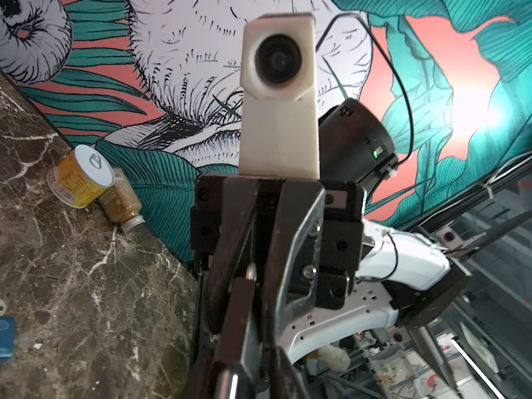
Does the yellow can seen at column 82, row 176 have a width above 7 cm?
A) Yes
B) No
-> A
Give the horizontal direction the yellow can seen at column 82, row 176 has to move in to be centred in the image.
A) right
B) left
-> A
